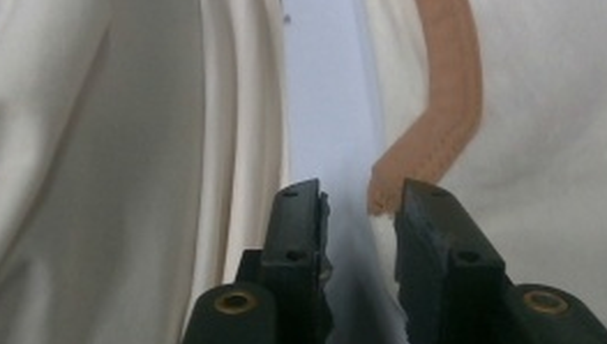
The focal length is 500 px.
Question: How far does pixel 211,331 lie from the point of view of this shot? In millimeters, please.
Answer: about 64 millimeters

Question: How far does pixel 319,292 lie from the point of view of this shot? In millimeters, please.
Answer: about 80 millimeters

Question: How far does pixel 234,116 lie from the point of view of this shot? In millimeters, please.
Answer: about 171 millimeters

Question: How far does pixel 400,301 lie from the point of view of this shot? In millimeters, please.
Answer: about 97 millimeters

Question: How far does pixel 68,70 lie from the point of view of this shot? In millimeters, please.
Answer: about 122 millimeters

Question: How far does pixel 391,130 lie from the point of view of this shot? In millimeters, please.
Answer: about 123 millimeters

